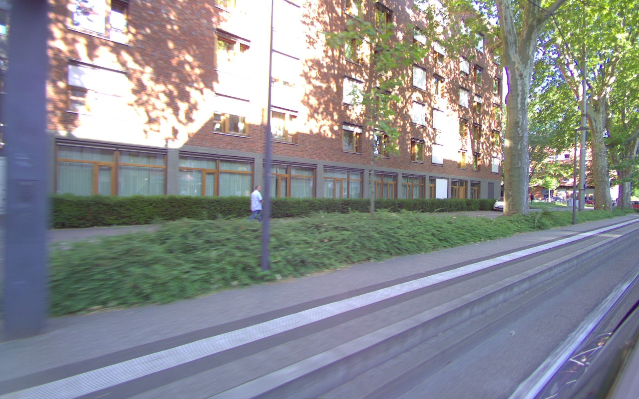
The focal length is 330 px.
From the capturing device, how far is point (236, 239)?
209 inches

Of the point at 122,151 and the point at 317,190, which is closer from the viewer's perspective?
the point at 122,151

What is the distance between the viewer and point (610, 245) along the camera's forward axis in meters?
8.98

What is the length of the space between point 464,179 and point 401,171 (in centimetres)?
1091

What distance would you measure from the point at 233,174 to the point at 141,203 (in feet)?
18.3

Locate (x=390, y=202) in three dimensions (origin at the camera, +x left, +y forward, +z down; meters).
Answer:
(-5.10, 22.50, 0.47)

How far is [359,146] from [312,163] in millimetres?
4785

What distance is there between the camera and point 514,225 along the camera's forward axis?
35.5 ft

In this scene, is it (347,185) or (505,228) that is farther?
(347,185)

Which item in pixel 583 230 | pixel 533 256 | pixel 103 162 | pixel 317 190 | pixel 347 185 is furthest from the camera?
pixel 347 185

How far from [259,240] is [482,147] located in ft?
122

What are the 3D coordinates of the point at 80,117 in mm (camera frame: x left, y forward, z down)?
(9098, 12822, -2911)

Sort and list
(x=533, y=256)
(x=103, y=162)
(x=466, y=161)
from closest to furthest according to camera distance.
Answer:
(x=533, y=256)
(x=103, y=162)
(x=466, y=161)

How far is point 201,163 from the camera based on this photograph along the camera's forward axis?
16.3m

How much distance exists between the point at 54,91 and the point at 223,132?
47.5 feet

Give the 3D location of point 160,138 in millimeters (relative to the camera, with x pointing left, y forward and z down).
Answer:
(6872, 14723, -2442)

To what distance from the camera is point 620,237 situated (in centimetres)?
1020

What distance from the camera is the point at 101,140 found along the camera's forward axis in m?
13.3

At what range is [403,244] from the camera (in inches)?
268

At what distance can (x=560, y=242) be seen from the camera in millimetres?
8494

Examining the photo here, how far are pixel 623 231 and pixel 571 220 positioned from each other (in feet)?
13.4

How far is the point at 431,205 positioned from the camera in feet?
85.2

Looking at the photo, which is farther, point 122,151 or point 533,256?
point 122,151
